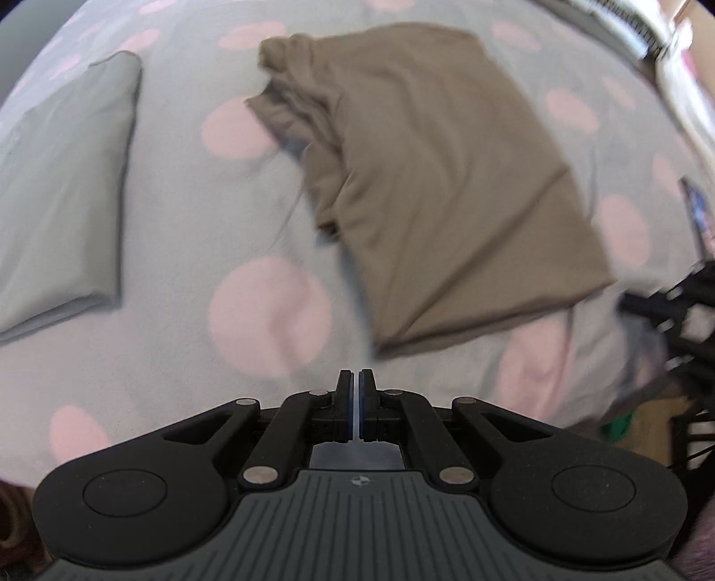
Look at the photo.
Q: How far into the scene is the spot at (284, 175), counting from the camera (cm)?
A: 21.8 cm
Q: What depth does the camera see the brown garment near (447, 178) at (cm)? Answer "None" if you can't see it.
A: 19.9 cm
